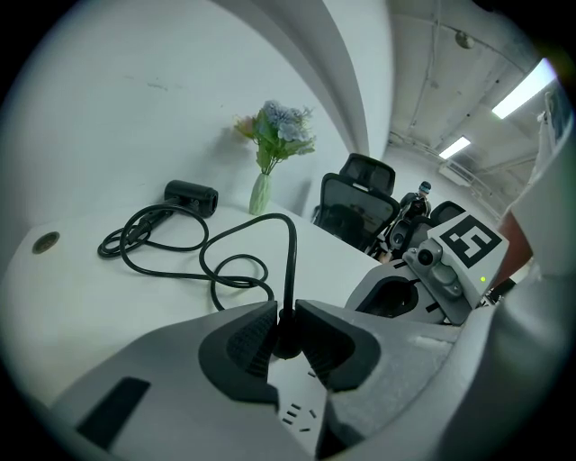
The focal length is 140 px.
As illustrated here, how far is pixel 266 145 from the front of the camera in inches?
13.06

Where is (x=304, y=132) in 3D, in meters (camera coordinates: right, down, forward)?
(0.040, -0.231, 0.279)

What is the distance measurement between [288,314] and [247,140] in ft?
1.660

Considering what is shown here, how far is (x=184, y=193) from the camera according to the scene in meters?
0.260

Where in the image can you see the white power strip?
(299,411)

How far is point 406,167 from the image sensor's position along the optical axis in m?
3.285

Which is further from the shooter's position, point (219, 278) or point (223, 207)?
point (223, 207)

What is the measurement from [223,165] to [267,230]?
263 mm

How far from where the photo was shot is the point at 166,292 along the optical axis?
5.01 inches

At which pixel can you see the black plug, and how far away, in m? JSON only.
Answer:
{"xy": [287, 322], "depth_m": 0.097}

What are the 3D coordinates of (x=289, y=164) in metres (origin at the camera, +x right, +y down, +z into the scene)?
(0.008, -0.342, 0.657)

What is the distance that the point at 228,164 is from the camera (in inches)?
15.84

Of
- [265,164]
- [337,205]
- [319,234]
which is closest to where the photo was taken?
[265,164]

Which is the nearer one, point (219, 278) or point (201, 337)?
point (201, 337)

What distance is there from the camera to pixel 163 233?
0.205m

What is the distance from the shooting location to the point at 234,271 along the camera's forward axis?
7.95 inches

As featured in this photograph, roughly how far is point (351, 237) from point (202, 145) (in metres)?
0.973

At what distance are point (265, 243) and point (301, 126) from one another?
0.942ft

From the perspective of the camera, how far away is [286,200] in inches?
31.43
